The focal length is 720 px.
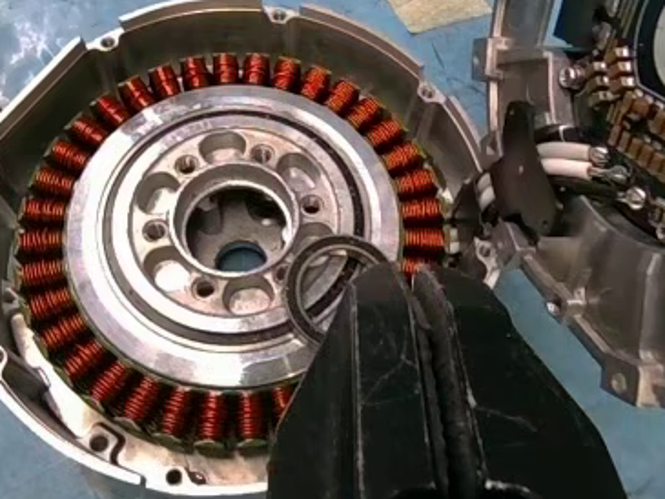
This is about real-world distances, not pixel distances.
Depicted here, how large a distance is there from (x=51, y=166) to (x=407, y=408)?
0.321ft

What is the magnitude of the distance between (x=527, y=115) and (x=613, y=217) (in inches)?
0.93

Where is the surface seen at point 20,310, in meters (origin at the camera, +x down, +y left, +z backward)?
(0.011, 0.055, -0.127)

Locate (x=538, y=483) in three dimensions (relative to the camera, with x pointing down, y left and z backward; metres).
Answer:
(0.019, -0.017, -0.059)

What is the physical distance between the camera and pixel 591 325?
0.108 m

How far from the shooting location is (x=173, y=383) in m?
0.123

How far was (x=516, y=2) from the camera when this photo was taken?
4.95 inches

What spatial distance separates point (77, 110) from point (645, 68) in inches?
4.10

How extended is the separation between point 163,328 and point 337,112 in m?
0.056

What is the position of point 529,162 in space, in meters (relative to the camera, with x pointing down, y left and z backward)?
(-0.014, -0.033, -0.119)

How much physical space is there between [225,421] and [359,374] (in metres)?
0.057

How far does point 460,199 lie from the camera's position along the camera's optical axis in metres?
0.140

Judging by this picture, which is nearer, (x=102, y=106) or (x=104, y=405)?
(x=104, y=405)

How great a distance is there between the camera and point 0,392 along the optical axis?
112 mm

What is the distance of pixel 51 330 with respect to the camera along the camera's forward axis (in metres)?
0.124

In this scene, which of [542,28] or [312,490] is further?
[542,28]

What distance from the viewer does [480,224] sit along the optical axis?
133 millimetres

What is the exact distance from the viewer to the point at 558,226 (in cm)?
11.6

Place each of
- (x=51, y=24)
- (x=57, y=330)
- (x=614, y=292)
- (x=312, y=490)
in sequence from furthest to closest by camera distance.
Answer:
(x=51, y=24)
(x=57, y=330)
(x=614, y=292)
(x=312, y=490)

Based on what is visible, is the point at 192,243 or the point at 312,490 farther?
the point at 192,243

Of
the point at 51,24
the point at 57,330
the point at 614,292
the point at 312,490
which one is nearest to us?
the point at 312,490

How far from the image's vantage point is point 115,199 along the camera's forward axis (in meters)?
0.133

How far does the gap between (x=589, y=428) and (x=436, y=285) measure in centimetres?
2.7
